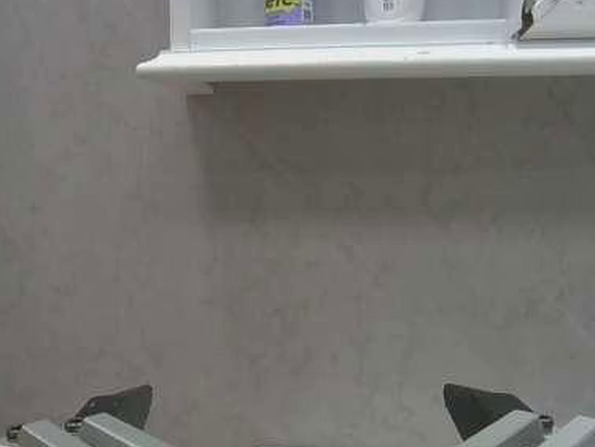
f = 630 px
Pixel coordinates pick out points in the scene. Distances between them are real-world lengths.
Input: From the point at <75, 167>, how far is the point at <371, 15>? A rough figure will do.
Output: 337 millimetres
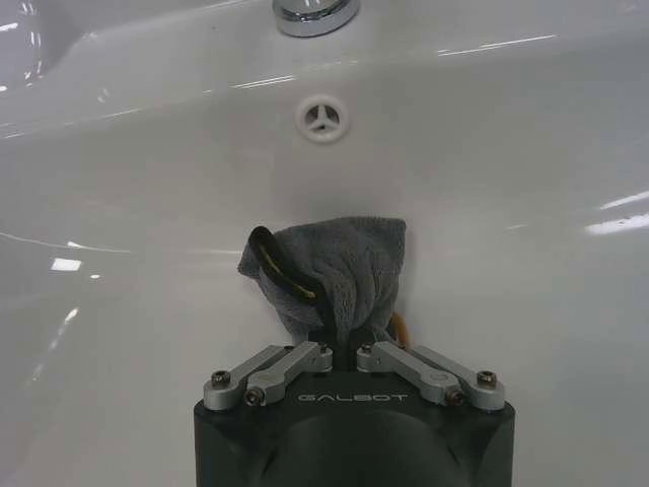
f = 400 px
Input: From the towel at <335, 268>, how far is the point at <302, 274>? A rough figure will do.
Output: 17 millimetres
